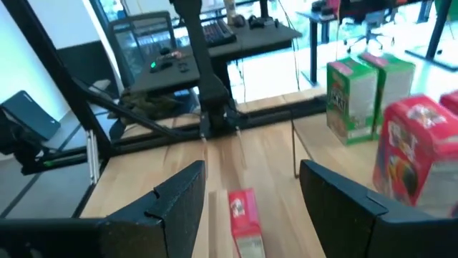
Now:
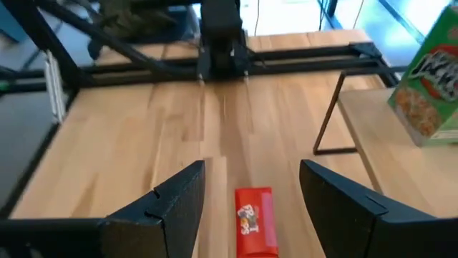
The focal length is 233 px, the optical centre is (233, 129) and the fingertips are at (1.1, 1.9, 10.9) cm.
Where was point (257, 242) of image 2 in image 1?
[244, 221]
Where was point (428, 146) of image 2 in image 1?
[351, 145]
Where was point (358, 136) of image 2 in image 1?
[307, 148]
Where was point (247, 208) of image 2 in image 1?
[236, 201]
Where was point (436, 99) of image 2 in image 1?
[340, 113]
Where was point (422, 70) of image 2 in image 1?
[331, 98]
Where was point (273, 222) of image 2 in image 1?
[255, 208]
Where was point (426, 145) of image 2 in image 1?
[350, 144]
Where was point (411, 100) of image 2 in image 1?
[333, 118]
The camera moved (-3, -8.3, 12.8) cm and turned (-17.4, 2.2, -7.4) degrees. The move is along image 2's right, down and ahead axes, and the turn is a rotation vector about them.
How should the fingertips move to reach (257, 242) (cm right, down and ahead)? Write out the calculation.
Match in image 1: (244, 221)
Lens distortion: small
With the camera's turn undone = (244, 221) rotated by (17.4, -2.2, 7.4) degrees = (228, 146)
Parallax in y = 146 - 242 = -96 px
Pixels from centre = 146 - 129 = 17 px
Depth = (focal length × move down - pixels from centre × move ahead) / parallax = (233 × (-8.3) - 17 × 12.8) / (-96) = (-1933.9 - 217.6) / (-96) = -2151.5 / (-96) = 22.4 cm
Right of the camera ≈ 2.4 cm
Down from the camera ≈ 11.0 cm
Offset = (right, down, depth) - fingertips = (2.4, 11.0, 22.4) - (1.1, 1.9, 10.9) = (1.3, 9.1, 11.5) cm
Between the fingers? no
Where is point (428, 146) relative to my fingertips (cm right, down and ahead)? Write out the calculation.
Match in image 1: (351, 145)
Lens distortion: small
With the camera's turn undone = (351, 145) rotated by (17.4, -2.2, 7.4) degrees = (343, 88)
Parallax in x = 343 - 428 = -85 px
Pixels from centre = 343 - 233 = 110 px
Depth = (focal length × move right - pixels from centre × move ahead) / parallax = (233 × (-3) - 110 × 12.8) / (-85) = (-699 - 1408) / (-85) = -2107 / (-85) = 24.8 cm
Right of the camera ≈ 21.0 cm
Down from the camera ≈ 1.9 cm
Offset = (right, down, depth) - fingertips = (21.0, 1.9, 24.8) - (1.1, 1.9, 10.9) = (19.9, 0.0, 13.9) cm
Between the fingers? no
